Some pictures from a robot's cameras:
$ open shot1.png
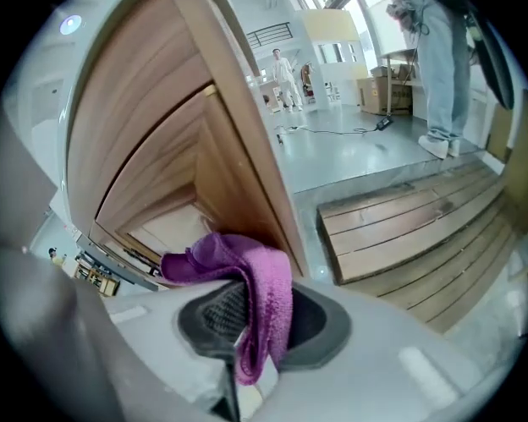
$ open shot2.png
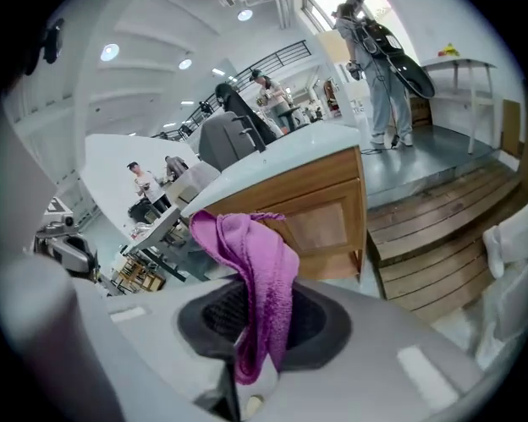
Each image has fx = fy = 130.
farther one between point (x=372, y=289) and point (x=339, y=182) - Point (x=372, y=289).
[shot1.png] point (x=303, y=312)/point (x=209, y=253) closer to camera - Point (x=303, y=312).
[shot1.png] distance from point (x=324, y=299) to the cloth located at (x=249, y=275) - 5.2 cm.
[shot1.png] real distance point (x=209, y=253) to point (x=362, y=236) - 53.0 cm.
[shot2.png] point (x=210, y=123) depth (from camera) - 74.8 cm.
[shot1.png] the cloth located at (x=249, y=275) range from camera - 8.6 cm.
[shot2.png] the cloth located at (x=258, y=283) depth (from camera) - 8.4 cm.
